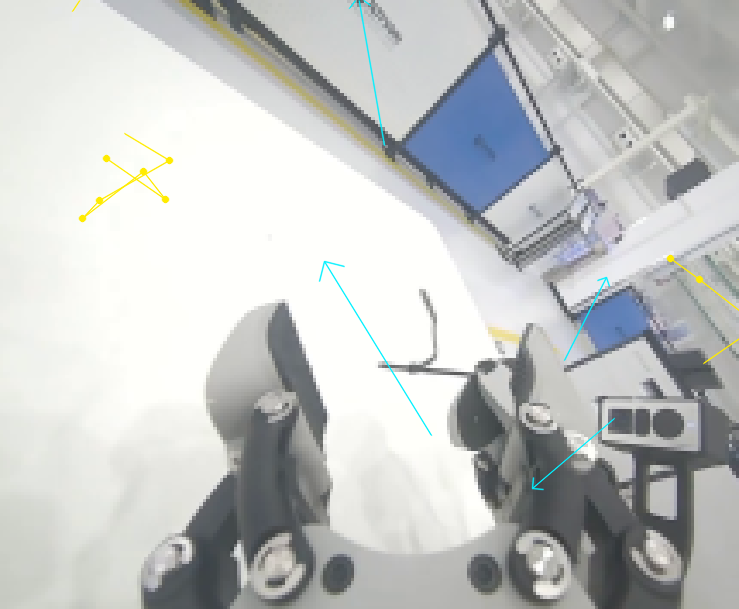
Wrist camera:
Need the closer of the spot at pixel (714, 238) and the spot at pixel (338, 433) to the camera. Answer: the spot at pixel (338, 433)
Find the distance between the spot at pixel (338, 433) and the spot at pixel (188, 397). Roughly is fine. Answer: 0.11 m
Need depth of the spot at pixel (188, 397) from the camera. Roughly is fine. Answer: 0.21 m
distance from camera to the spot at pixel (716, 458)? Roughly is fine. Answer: 0.17 m
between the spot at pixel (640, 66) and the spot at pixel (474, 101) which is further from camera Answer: the spot at pixel (640, 66)
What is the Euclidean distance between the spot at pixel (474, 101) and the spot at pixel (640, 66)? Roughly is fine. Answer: 3.19 m
